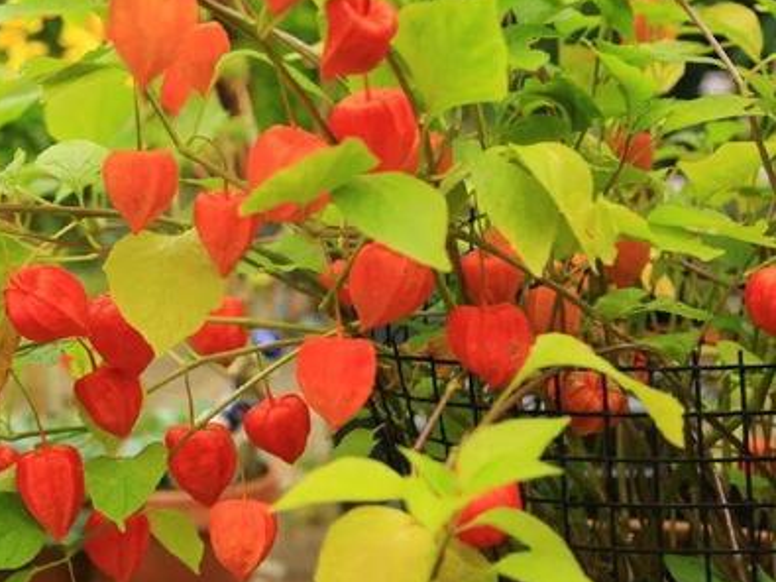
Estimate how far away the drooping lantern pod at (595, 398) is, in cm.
102.5
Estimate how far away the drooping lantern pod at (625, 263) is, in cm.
106.8
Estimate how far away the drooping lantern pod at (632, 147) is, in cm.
109.0
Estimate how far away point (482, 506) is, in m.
0.783
